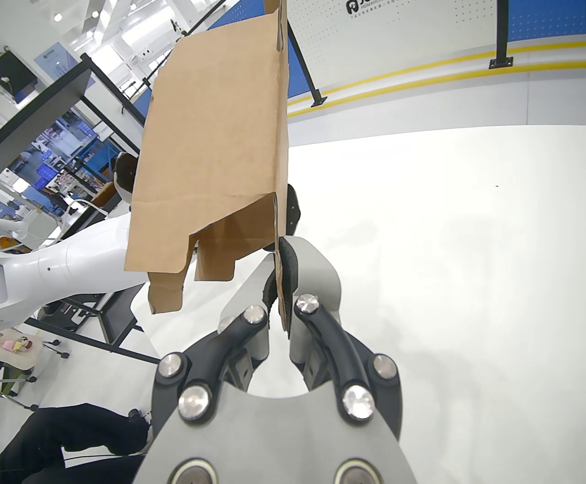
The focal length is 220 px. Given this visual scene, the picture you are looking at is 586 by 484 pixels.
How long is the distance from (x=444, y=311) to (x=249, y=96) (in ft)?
0.890

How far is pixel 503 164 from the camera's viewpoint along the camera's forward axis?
286mm

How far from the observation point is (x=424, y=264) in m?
0.270

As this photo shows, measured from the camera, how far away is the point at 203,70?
0.357 ft

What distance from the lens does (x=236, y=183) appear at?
100 millimetres

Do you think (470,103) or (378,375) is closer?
(378,375)

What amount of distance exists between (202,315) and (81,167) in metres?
3.954

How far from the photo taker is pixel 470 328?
212 mm

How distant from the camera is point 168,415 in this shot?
58mm

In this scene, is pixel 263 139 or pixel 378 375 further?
pixel 263 139

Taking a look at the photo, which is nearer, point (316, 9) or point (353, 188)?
point (353, 188)

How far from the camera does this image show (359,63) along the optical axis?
1823 mm

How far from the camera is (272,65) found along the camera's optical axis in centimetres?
10.4

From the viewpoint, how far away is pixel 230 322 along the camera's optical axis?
0.263 feet

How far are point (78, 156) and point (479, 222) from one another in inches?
170.39

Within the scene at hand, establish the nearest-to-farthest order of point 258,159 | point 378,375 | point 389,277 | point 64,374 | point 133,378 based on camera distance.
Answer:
1. point 378,375
2. point 258,159
3. point 389,277
4. point 133,378
5. point 64,374

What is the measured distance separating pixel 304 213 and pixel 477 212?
0.886ft

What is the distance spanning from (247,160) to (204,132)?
0.086 feet

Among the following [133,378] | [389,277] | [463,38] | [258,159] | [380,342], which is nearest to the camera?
[258,159]

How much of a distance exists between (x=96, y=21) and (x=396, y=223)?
5398mm

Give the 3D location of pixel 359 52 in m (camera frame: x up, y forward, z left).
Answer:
(1.636, 1.747, -0.645)

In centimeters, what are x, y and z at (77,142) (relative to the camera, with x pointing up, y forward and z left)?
(146.1, 295.7, 294.0)

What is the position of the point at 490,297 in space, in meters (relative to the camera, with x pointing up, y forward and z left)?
(-0.055, 0.217, -0.214)
